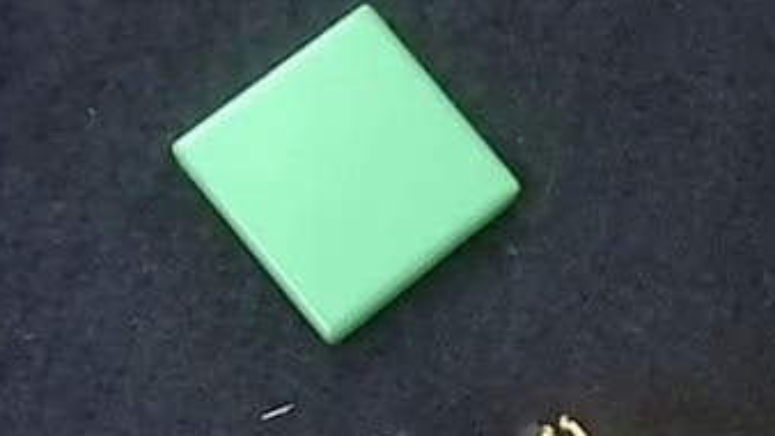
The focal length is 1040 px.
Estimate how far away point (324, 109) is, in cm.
14.1
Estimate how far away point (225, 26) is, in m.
0.15
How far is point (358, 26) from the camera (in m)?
0.14
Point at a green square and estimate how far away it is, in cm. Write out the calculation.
Position in the image: (347, 175)
Endpoints: (269, 73), (427, 270)
Size in the image = sqrt((427 - 269)^2 + (270 - 73)^2) = 253 px
True size: about 3.4 cm
Distance = focal length * true size / size in the image = 1040 * 3.4 / 253 = 14.0 cm
